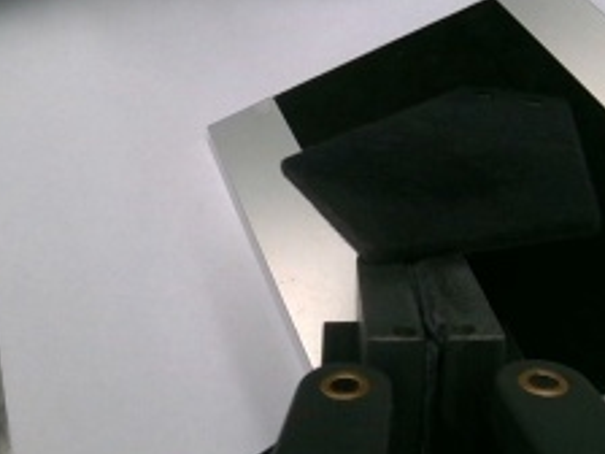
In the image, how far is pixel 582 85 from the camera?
21.3 centimetres

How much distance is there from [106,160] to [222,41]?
76 millimetres

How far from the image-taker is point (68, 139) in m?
0.27

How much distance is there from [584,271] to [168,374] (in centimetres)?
13.8

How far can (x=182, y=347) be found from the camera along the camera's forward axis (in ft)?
0.65

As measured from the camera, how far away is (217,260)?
0.21 m

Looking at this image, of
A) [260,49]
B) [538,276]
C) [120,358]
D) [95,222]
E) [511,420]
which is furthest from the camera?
[260,49]

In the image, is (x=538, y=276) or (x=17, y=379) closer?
(x=538, y=276)

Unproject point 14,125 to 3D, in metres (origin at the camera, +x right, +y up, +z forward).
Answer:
(-0.129, 0.046, 0.279)

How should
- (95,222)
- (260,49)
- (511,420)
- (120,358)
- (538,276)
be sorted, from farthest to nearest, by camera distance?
(260,49) → (95,222) → (120,358) → (538,276) → (511,420)

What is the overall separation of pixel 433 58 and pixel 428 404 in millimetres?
189

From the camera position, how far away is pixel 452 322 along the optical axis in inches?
3.09

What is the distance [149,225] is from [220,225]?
0.094ft

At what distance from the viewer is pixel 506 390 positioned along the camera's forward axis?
2.64 inches

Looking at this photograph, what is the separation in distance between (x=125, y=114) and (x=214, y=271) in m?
0.10

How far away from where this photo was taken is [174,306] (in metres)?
0.21

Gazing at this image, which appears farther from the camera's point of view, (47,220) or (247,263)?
(47,220)

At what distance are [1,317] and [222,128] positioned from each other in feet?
0.36

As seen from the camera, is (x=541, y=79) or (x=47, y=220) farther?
(x=47, y=220)

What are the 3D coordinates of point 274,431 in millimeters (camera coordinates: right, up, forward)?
(-8, -62, 177)

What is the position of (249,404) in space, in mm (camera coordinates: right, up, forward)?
(-16, -55, 183)

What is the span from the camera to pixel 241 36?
273mm

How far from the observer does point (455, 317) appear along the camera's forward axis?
0.08 m
